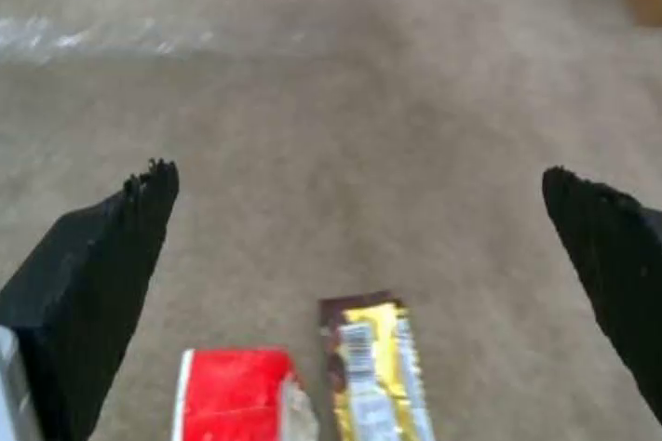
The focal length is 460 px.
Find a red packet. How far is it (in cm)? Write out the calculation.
Pixel: (243, 415)
Edge pixels: (175, 411), (312, 411)
Apparent size = 312 - 175 = 137 px
Actual size: about 9.0 cm
Distance = focal length * actual size / apparent size = 460 * 9.0 / 137 = 30.2 cm
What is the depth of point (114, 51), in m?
0.458
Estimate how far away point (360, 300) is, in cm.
36.9
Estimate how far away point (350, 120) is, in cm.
48.3
